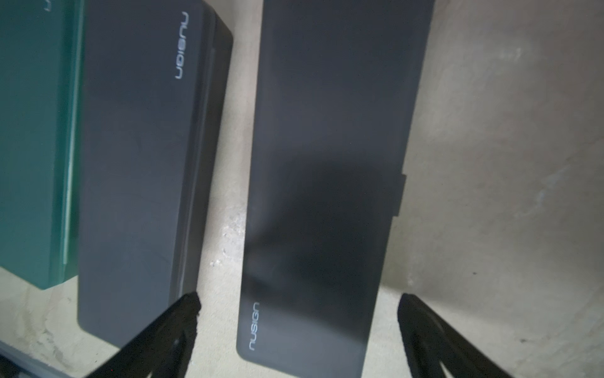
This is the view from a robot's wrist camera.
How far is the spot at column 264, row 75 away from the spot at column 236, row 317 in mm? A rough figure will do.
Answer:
I get 143 millimeters.
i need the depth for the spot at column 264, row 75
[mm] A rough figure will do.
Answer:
96 millimeters or so.
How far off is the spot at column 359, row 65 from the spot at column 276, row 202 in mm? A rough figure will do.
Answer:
Around 66 millimeters.
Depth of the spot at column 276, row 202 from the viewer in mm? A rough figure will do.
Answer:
It's about 103 millimeters away.
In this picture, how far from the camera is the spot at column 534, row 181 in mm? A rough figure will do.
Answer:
That's 101 millimeters.
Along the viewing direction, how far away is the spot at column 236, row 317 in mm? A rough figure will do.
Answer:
It's roughly 147 millimeters from the lens.
